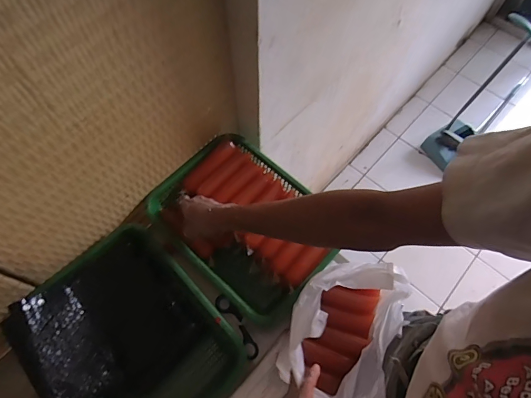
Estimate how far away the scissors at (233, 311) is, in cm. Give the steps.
Opposite edges: (218, 295), (257, 357)
Actual size parallel to the image plane ≈ 14.0 cm
Size in the image = √((257 - 218)² + (357 - 295)²) = 73 px
Focal length ≈ 360 px
Distance = focal length × actual size / size in the image = 360 × 14.0 / 73 = 69.0 cm
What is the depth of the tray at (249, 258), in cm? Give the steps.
Opposite edges: (173, 172), (297, 298)
Actual size parallel to the image plane ≈ 36.3 cm
Size in the image = √((297 - 173)² + (298 - 172)²) = 177 px
Distance = focal length × actual size / size in the image = 360 × 36.3 / 177 = 73.8 cm
